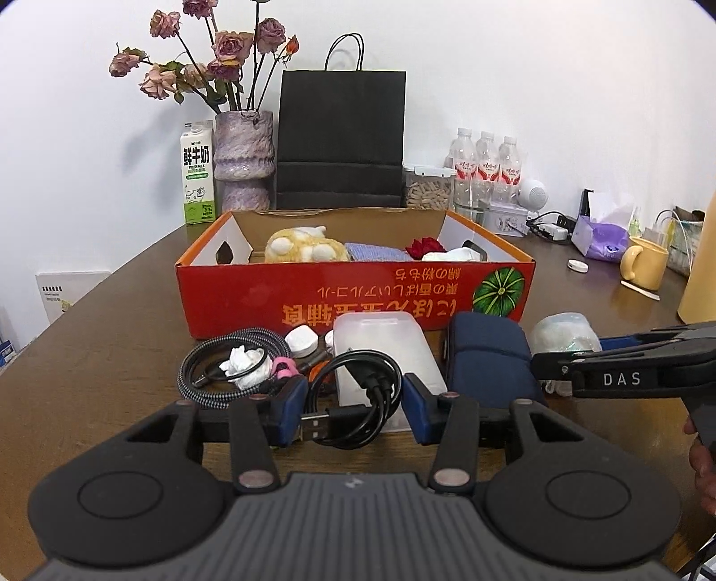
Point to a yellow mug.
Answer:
[645, 264]

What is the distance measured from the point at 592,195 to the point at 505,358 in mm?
601

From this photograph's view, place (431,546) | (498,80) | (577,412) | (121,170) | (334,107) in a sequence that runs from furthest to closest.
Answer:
(121,170)
(498,80)
(334,107)
(577,412)
(431,546)

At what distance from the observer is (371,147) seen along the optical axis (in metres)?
0.616

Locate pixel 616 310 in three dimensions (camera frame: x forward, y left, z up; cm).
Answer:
(36.3, -36.5, -1.6)

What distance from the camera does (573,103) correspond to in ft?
2.130

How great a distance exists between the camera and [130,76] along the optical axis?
584 mm

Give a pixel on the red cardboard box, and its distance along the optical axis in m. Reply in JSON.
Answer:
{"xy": [354, 295], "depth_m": 0.276}

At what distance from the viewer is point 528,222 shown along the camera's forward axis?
72.9 cm

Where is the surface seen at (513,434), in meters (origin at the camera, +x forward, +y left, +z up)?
(0.081, -0.044, -0.038)

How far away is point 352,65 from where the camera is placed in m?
0.629

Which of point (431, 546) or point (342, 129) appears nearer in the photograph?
point (431, 546)

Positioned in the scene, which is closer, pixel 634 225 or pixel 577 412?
pixel 577 412

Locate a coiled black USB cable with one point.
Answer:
(358, 396)

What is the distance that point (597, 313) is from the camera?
0.354 meters

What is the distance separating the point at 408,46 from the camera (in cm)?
60.7

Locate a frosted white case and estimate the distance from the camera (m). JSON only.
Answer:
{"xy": [406, 350], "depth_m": 0.214}

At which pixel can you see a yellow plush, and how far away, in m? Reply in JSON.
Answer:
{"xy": [304, 246], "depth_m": 0.370}

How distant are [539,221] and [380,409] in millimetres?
807

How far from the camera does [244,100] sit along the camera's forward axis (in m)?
0.605

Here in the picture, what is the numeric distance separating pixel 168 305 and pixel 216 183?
439 millimetres

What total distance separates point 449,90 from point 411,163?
210 millimetres

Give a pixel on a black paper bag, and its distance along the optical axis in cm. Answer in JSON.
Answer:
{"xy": [343, 139], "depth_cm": 61.0}
